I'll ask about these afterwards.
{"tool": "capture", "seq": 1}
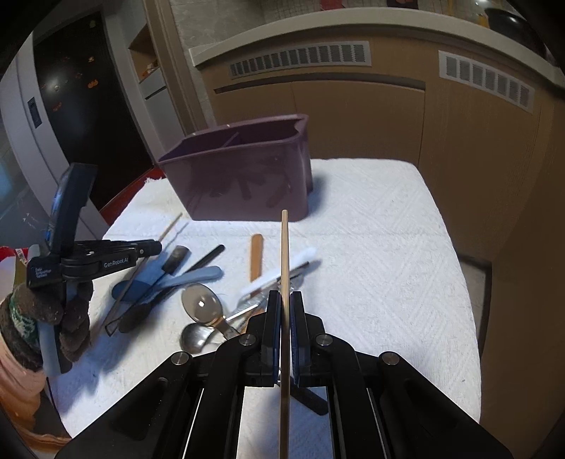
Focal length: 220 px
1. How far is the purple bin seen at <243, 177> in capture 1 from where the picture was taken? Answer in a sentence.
The distance from the camera to the purple bin seen at <243, 177> in capture 1 is 227mm.
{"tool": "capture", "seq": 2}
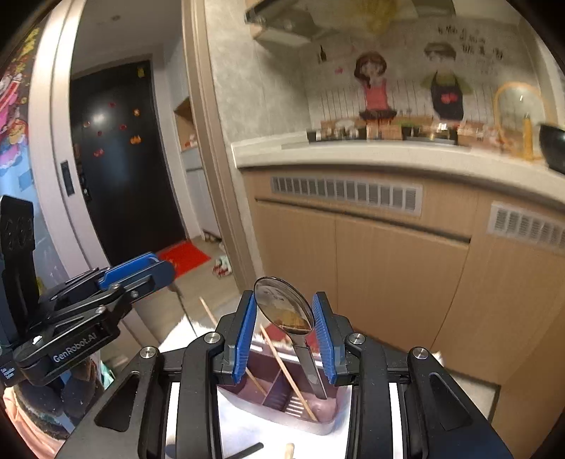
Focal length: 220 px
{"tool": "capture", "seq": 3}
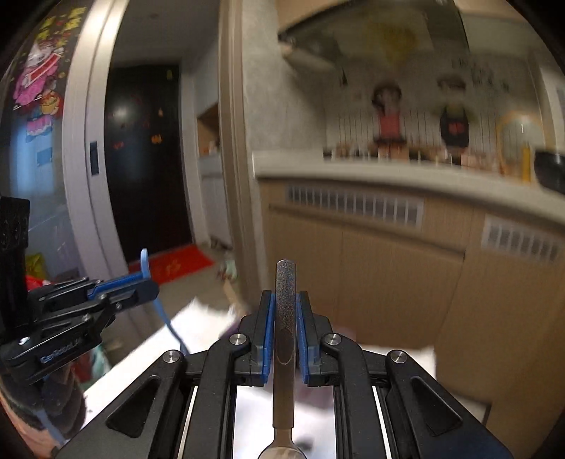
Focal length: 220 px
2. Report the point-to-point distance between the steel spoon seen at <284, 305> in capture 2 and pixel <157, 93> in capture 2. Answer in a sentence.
In the real scene, the steel spoon seen at <284, 305> in capture 2 and pixel <157, 93> in capture 2 are separated by 2471mm, point to point.
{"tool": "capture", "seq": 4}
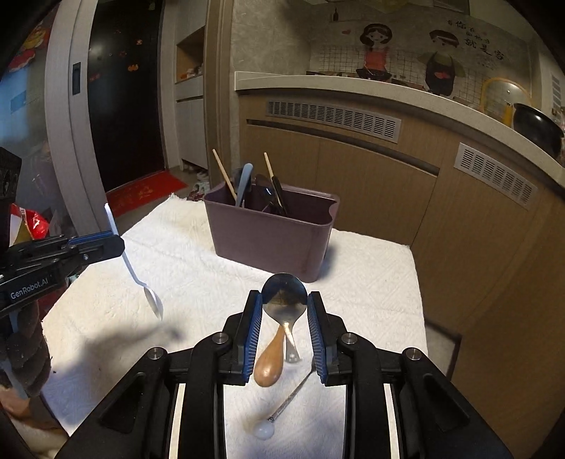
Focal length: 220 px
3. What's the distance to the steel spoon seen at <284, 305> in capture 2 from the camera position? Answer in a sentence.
The camera is separated from the steel spoon seen at <284, 305> in capture 2 by 117mm.
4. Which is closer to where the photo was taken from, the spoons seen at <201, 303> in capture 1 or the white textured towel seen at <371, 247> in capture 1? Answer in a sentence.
In the comparison between the spoons seen at <201, 303> in capture 1 and the white textured towel seen at <371, 247> in capture 1, the closer to the camera is the spoons.
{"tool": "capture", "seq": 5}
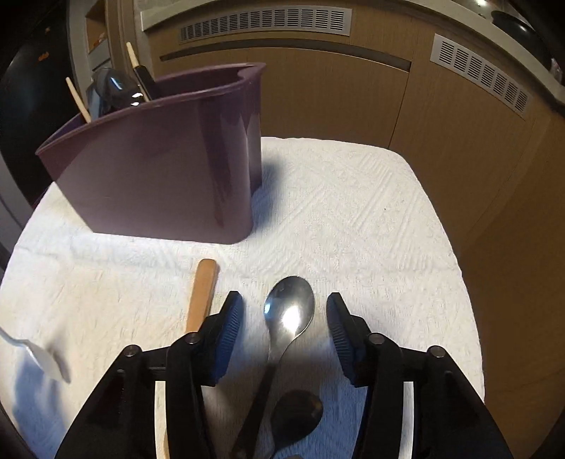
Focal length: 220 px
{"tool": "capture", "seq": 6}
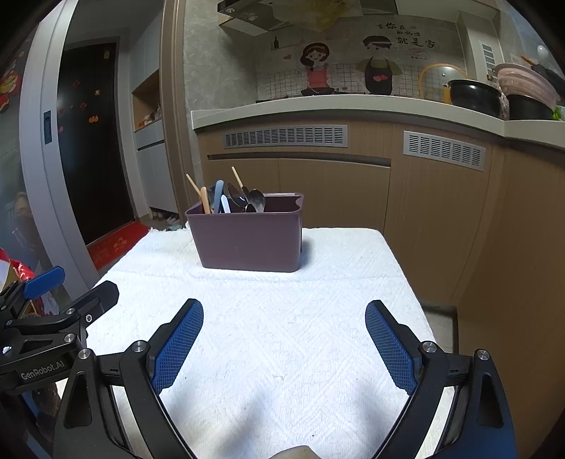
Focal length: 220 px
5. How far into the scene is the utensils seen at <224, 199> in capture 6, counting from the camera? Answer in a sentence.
Along the camera's viewing axis, the utensils seen at <224, 199> in capture 6 is 379mm out.
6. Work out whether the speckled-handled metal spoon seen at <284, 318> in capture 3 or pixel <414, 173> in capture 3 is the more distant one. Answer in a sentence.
Measured from the camera, the farther of the speckled-handled metal spoon seen at <284, 318> in capture 3 and pixel <414, 173> in capture 3 is pixel <414, 173> in capture 3.
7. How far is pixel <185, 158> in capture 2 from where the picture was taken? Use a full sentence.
The distance between the camera and pixel <185, 158> in capture 2 comes out to 1851mm.
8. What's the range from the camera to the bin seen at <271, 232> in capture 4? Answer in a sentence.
From the lens, the bin seen at <271, 232> in capture 4 is about 285mm away.
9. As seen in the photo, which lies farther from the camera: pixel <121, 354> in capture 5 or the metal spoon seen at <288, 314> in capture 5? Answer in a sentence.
Comparing pixel <121, 354> in capture 5 with the metal spoon seen at <288, 314> in capture 5, the object at greater depth is the metal spoon seen at <288, 314> in capture 5.
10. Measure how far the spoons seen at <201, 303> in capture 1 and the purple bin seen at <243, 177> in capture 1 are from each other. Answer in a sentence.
A string stretched from the spoons seen at <201, 303> in capture 1 to the purple bin seen at <243, 177> in capture 1 would measure 138mm.
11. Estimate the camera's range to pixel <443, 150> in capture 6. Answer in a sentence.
The camera sees pixel <443, 150> in capture 6 at a depth of 507mm.
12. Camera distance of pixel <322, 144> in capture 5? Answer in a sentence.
The camera sees pixel <322, 144> in capture 5 at a depth of 234mm.
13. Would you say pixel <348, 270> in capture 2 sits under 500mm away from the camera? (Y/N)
N.
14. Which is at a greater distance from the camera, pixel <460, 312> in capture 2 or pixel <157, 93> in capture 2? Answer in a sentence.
Of pixel <460, 312> in capture 2 and pixel <157, 93> in capture 2, the one farther from the camera is pixel <157, 93> in capture 2.
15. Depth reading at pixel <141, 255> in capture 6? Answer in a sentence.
The range from the camera to pixel <141, 255> in capture 6 is 423mm.
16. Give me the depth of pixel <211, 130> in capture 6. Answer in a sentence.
The picture puts pixel <211, 130> in capture 6 at a depth of 959mm.
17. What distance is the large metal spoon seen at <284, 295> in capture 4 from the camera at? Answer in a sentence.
The distance from the camera to the large metal spoon seen at <284, 295> in capture 4 is 123mm.
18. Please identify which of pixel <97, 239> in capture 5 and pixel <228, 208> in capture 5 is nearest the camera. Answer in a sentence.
For pixel <97, 239> in capture 5 versus pixel <228, 208> in capture 5, closer to the camera is pixel <228, 208> in capture 5.
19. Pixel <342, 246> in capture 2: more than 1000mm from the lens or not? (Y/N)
N.
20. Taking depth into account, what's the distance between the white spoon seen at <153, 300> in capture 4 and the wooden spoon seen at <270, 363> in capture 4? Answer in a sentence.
Going straight from the white spoon seen at <153, 300> in capture 4 to the wooden spoon seen at <270, 363> in capture 4 covers 143mm.
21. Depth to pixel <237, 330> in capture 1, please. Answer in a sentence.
Relative to the camera, pixel <237, 330> in capture 1 sits at a depth of 173mm.
